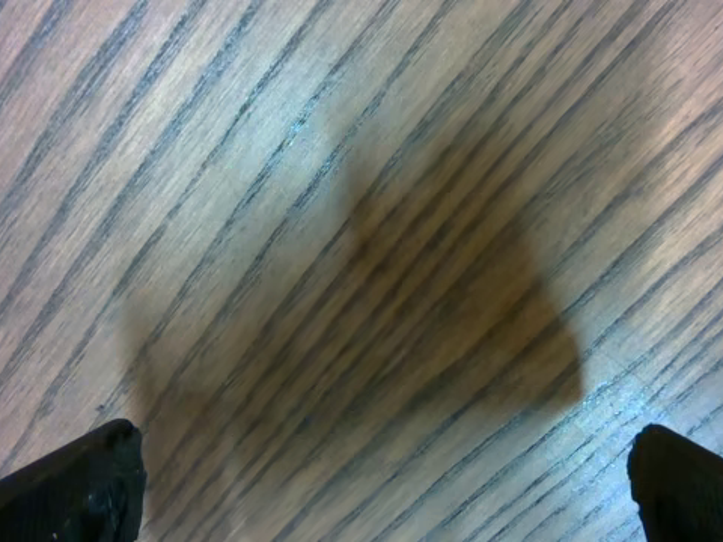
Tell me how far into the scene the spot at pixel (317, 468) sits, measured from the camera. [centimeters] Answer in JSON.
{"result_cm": 11.7}
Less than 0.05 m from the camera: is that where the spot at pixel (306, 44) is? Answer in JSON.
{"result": false}
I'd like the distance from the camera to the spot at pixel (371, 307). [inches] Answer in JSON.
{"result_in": 4.2}
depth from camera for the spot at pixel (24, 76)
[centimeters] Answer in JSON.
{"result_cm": 10.3}
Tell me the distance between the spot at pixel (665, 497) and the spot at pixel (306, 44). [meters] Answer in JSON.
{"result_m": 0.107}
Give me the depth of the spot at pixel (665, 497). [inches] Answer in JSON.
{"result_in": 3.2}
